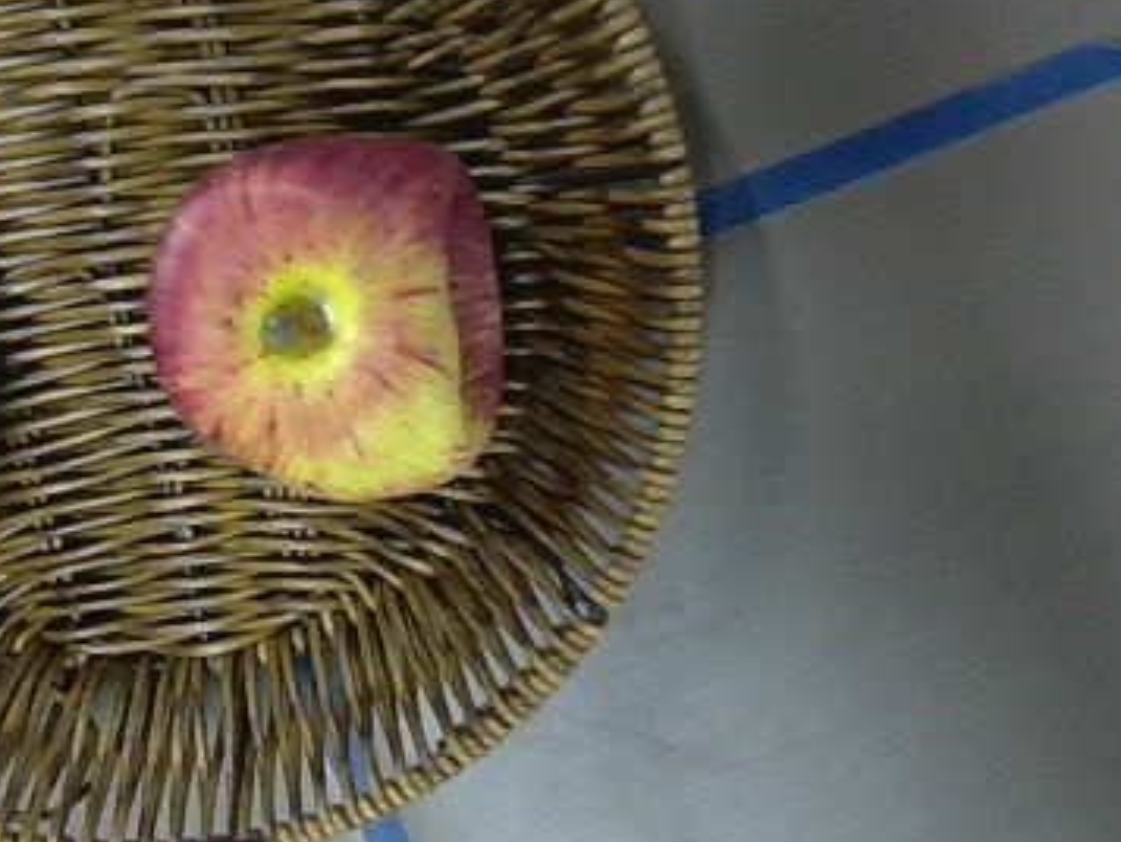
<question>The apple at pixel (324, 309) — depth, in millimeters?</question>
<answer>Maybe 263 millimeters.</answer>
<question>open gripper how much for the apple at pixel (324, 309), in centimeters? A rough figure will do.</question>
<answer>I'd say 7 centimeters.</answer>
